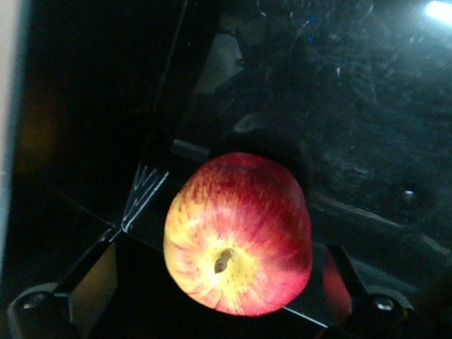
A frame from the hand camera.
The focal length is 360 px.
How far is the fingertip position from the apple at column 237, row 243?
~2.6 centimetres.
